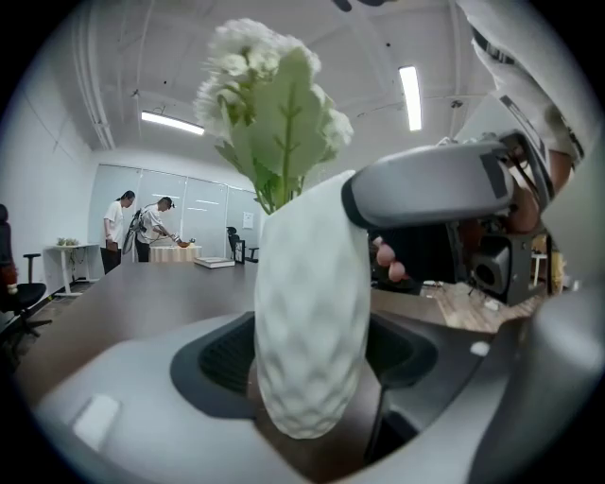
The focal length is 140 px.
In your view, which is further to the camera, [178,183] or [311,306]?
[178,183]

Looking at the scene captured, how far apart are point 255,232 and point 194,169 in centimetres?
234.1

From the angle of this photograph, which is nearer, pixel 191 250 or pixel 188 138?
pixel 191 250

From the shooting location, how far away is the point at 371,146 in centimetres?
315.0

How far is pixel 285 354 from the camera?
57mm

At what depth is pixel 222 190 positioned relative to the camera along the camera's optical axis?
3295 millimetres

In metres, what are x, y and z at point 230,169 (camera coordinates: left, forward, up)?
(2.086, 3.432, 2.003)

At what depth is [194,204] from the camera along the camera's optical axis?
2774 mm

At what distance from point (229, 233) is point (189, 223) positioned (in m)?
1.088

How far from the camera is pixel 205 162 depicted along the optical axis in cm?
289.0

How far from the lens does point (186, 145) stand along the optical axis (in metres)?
2.457

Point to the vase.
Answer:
[311, 322]

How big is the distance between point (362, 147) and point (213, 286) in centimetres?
435.5

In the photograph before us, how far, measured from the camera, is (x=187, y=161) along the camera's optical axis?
254.9 cm

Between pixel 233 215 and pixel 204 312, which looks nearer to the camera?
pixel 204 312

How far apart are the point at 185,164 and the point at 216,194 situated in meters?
1.078

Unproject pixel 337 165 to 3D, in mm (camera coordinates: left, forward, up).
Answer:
(-937, 3803, 2213)

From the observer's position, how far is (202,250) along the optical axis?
9.694 feet
